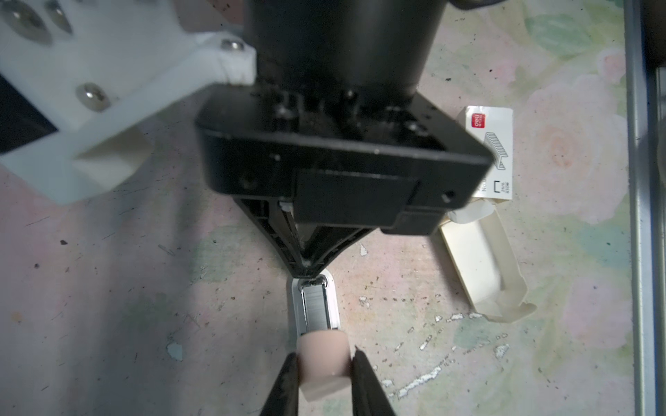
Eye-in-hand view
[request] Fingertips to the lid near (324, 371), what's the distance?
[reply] My estimate: 0.8 cm.
